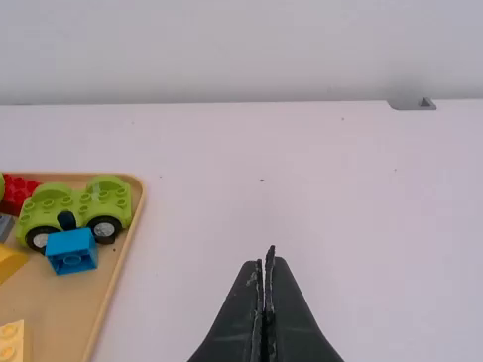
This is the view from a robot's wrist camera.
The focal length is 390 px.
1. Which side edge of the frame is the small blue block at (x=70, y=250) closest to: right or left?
Left
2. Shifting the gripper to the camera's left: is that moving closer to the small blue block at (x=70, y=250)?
Yes
